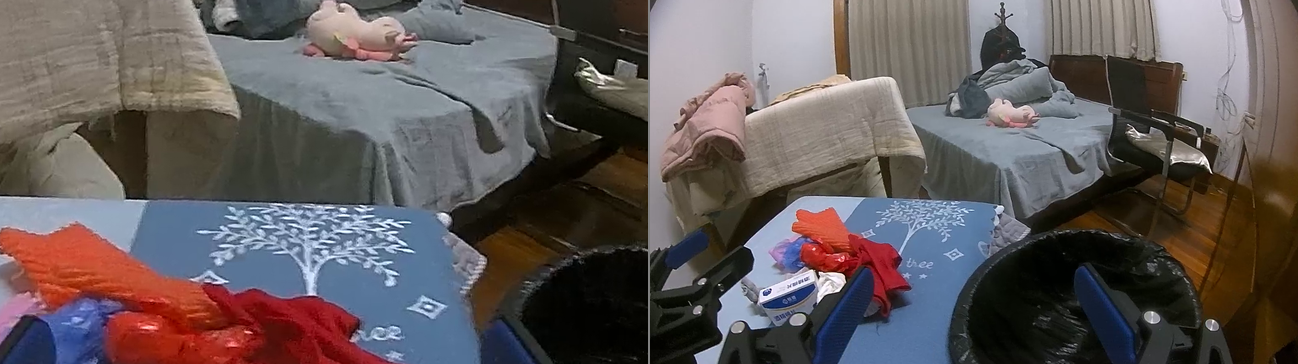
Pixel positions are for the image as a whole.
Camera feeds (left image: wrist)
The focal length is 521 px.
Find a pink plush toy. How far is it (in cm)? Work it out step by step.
Pixel: (358, 32)
Endpoints: (305, 23), (413, 44)
Apparent size = sqrt((413 - 305)^2 + (44 - 23)^2) = 110 px
Real size: about 31.1 cm
Depth = focal length * real size / apparent size = 521 * 31.1 / 110 = 147.3 cm
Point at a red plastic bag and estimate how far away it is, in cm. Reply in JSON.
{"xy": [172, 344], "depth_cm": 30.2}
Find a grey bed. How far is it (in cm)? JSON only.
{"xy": [392, 82], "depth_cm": 116.5}
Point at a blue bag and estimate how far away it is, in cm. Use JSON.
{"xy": [79, 335], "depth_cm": 30.9}
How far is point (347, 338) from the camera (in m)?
0.342
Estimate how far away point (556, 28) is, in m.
1.220
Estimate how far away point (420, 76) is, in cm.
123.6
